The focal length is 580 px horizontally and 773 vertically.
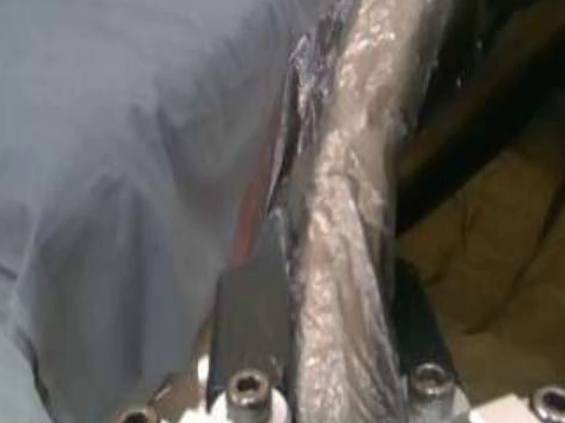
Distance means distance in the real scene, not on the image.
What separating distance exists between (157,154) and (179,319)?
0.112m

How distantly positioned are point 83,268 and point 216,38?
23.7 cm

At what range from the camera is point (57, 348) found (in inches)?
15.95

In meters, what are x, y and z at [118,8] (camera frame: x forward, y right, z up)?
(0.599, -0.170, 0.157)

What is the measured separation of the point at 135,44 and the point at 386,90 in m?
0.448

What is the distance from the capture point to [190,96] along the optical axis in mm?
514

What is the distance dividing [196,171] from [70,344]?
167 millimetres

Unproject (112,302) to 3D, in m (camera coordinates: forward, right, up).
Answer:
(0.434, -0.129, -0.052)

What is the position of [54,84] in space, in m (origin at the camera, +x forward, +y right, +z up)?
(0.471, -0.187, 0.078)

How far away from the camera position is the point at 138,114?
0.459 m

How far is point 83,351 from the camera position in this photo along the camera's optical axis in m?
0.424

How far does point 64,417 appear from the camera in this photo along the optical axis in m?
0.429

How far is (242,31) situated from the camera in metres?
0.602

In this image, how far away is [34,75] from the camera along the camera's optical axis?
1.579ft

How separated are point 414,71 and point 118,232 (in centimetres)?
33.4

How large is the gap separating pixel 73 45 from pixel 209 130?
13.7cm

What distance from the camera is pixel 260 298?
123 mm

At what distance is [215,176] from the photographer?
56.0 centimetres
